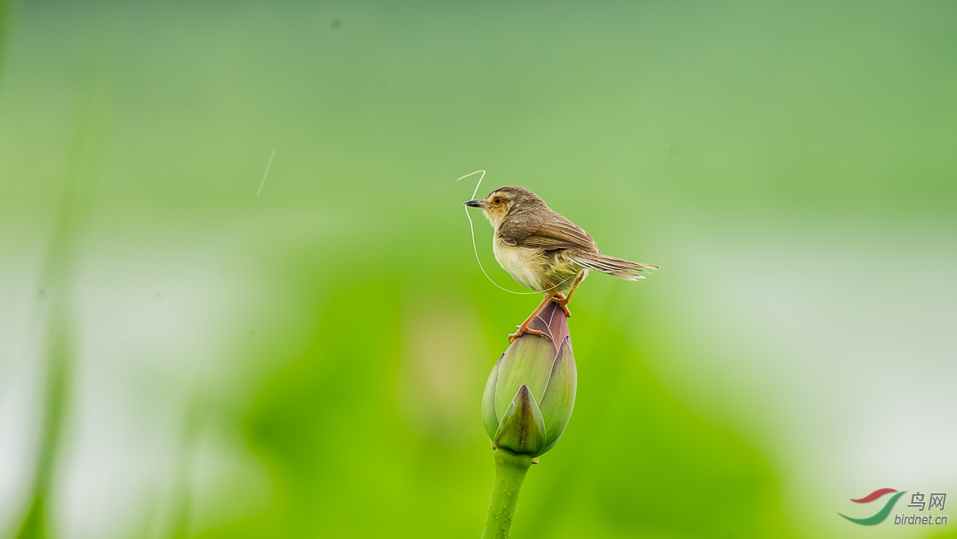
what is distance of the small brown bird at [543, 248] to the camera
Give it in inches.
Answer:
Looks like 15.9 in.
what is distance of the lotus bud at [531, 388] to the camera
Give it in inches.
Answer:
Looks like 12.0 in.
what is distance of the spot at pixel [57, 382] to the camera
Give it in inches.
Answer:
Looks like 16.5 in.
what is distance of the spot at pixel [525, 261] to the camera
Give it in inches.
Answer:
Looks like 16.2 in.
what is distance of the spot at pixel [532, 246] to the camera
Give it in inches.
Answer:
Looks like 16.2 in.
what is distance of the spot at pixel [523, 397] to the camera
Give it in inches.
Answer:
Looks like 11.9 in.
